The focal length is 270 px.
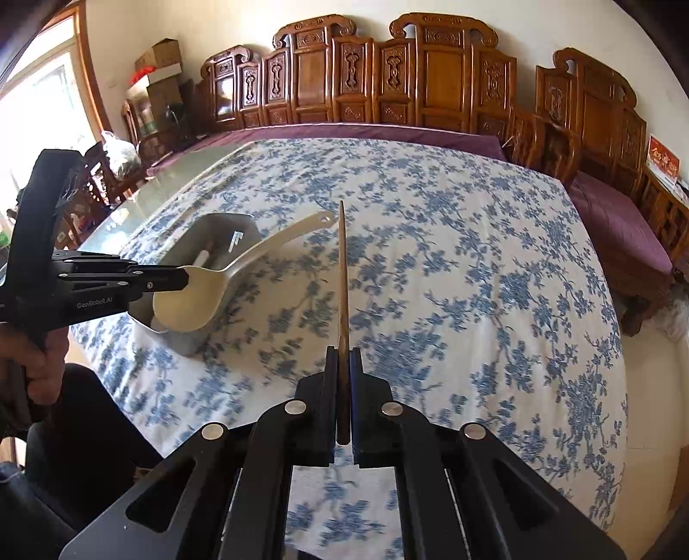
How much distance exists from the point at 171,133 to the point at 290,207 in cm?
174.9

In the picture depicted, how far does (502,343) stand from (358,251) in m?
0.216

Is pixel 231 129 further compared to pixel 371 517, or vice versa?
pixel 231 129

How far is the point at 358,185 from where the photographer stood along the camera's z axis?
479 mm

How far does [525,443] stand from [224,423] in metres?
0.293

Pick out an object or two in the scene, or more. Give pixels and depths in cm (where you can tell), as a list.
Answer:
- brown wooden chopstick (341, 276)
- blue floral cloth (452, 280): 30.7 cm
- grey bin (215, 233): 39.9 cm

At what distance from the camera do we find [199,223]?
37.1 centimetres

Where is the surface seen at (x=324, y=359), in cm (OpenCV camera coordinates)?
(-1.9, 6.9, 26.0)

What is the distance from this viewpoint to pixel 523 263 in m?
0.312

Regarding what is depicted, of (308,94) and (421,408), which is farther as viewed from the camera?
(308,94)

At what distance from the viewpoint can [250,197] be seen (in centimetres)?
49.3

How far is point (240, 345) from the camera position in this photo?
0.915 feet

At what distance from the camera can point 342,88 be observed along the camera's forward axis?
1086 mm

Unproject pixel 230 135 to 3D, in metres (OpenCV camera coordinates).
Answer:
(-0.715, -0.985, 1.363)

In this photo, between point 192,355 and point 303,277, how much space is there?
0.563 ft

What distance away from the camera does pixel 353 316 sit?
0.290 m

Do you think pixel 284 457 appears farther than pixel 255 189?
No

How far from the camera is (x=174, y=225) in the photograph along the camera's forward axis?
47.6cm
